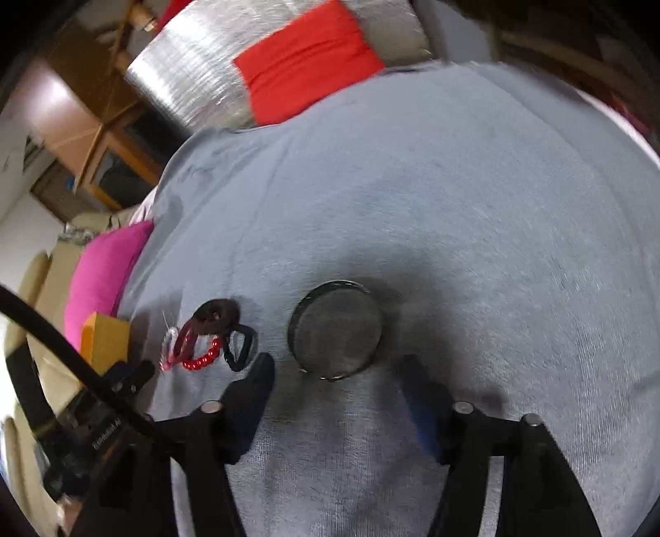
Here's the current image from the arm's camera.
(1) Of pixel (303, 209) and pixel (331, 108), which has the smaller depth?
Solution: I'd say pixel (303, 209).
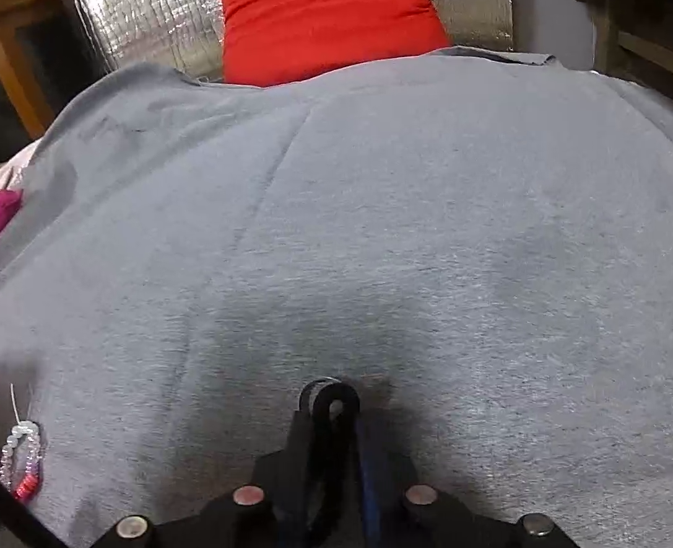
(2) Of pixel (147, 176) and pixel (522, 542), which has the smaller depth?
Solution: I'd say pixel (522, 542).
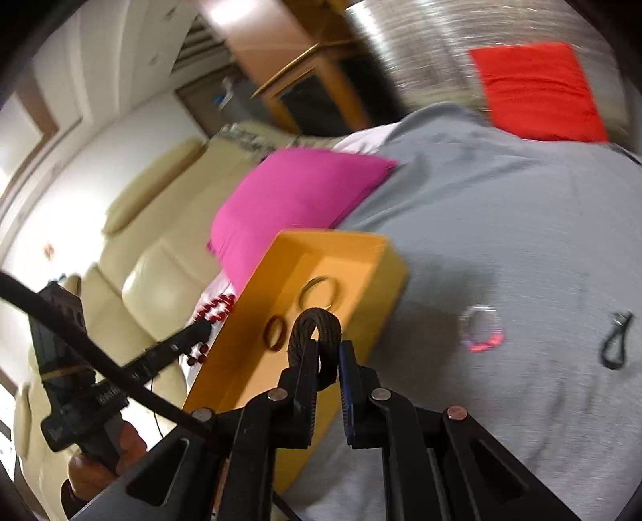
(3) Of pixel (183, 115) and pixel (132, 263), which has the smaller depth?
Solution: I'd say pixel (132, 263).
